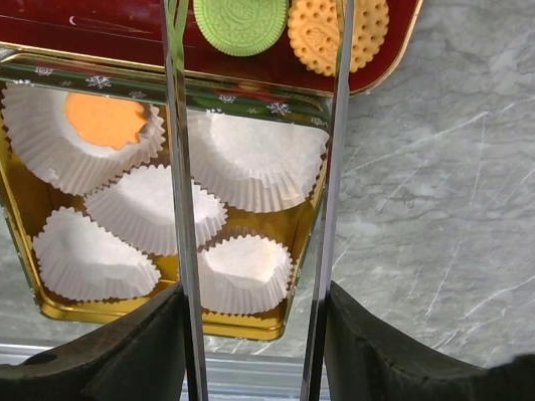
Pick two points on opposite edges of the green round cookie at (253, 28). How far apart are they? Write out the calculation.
Real size ≈ 4.1 cm
Opposite edges: (199, 28), (284, 28)
Apparent size = 284 - 199 = 85 px
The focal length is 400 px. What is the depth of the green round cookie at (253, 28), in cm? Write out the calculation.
Depth = focal length × real size / apparent size = 400 × 4.1 / 85 = 19.3 cm
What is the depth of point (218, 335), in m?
0.286
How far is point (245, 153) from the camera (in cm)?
24.0
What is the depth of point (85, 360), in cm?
7.3
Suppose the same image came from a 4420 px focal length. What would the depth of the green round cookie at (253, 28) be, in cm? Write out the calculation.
Depth = focal length × real size / apparent size = 4420 × 4.1 / 85 = 213.2 cm
